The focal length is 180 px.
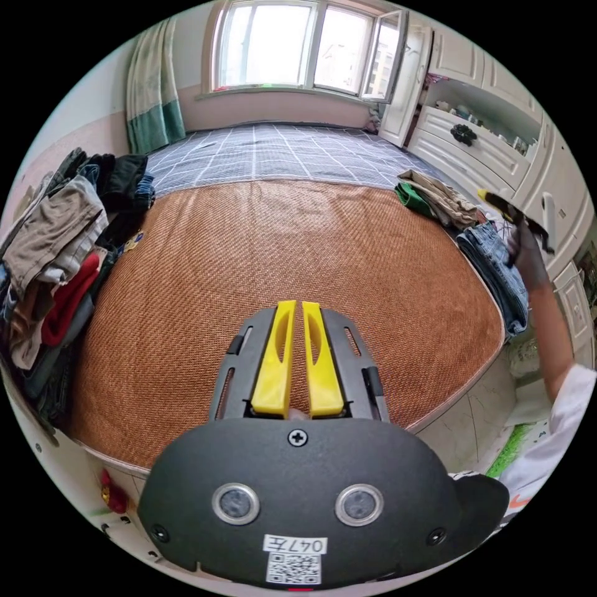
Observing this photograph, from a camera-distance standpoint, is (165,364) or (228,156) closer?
(165,364)

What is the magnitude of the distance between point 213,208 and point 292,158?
97.6cm

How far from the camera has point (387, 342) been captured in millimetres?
490

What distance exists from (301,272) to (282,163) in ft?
3.581

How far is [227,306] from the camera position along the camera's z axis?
479mm

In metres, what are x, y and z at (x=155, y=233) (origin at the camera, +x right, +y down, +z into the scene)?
(-0.644, -0.312, 0.582)

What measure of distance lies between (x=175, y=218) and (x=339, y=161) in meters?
1.448

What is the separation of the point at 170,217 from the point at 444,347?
1292mm

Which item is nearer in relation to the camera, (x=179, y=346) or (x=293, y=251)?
(x=179, y=346)

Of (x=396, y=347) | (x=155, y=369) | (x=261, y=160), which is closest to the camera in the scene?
(x=155, y=369)

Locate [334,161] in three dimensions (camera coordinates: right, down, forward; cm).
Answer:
(30.4, -127.1, 125.4)

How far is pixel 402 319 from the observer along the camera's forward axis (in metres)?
0.539

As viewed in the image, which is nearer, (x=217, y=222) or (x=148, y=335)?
(x=148, y=335)

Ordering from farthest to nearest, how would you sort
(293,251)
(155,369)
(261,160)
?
(261,160)
(293,251)
(155,369)

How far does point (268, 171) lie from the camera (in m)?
0.966

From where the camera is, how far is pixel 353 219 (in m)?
0.785

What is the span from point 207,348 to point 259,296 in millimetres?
207

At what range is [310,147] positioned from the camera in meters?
1.474

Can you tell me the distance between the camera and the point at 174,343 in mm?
399

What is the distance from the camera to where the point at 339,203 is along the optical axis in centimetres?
85.3

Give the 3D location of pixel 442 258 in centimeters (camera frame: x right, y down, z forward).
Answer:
(77.2, -24.6, 74.9)

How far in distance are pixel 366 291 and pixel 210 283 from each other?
0.515m

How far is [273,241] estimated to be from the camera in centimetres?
63.7
